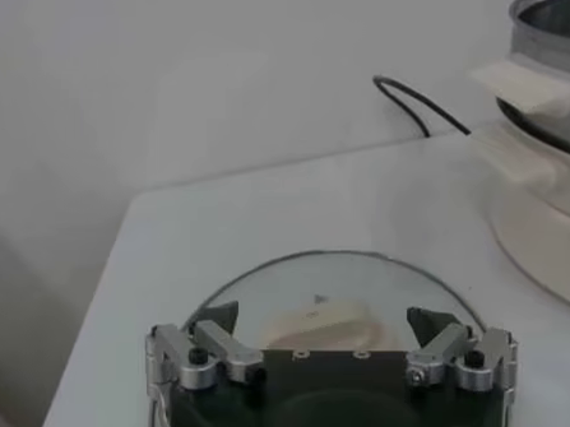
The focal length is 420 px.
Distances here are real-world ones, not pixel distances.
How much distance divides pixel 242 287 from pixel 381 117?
320 mm

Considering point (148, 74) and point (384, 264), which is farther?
point (148, 74)

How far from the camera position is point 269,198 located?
0.553m

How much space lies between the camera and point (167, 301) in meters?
0.440

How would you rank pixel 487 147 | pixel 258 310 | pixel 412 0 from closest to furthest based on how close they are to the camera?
pixel 487 147
pixel 258 310
pixel 412 0

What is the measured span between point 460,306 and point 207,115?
39.7 cm

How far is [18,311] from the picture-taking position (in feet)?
2.416

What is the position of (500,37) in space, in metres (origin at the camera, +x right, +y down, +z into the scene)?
(0.282, -0.230, 0.532)

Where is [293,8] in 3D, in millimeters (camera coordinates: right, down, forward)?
(11, -248, 505)

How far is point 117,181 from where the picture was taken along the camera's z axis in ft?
2.024

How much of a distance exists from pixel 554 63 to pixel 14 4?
0.552 m

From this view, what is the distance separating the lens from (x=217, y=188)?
0.598 m

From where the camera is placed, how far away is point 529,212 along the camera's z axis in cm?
35.2

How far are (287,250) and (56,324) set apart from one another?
52.5 cm

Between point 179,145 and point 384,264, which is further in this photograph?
point 179,145

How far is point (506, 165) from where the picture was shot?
12.63 inches

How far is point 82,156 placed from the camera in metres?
0.591

